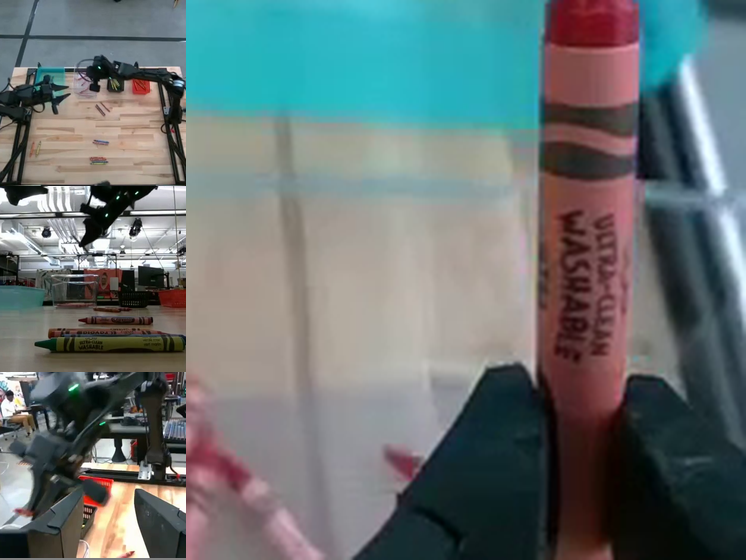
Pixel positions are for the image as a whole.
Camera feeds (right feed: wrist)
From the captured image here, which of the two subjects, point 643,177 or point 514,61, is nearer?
point 514,61

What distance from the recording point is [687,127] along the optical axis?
0.407 metres

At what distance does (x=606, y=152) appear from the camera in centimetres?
8.7

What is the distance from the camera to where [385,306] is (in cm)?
34.3

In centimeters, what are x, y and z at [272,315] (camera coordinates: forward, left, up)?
(32.8, 6.1, -1.1)

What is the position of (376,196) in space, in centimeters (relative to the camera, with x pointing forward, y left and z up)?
(36.0, 3.1, 2.9)

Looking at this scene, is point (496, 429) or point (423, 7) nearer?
point (496, 429)

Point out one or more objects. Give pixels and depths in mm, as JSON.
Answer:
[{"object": "red crayon", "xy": [583, 177], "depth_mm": 88}]

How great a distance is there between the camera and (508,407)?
0.096m

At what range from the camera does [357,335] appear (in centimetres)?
33.5

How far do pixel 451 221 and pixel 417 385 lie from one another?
0.064m

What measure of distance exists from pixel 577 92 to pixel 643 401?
0.104 ft

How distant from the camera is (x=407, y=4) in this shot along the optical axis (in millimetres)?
400

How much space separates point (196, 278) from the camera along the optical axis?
325 millimetres

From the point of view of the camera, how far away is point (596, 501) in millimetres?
99

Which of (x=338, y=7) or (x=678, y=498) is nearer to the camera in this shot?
(x=678, y=498)

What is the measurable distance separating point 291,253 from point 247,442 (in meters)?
0.065

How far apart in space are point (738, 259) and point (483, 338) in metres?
0.110
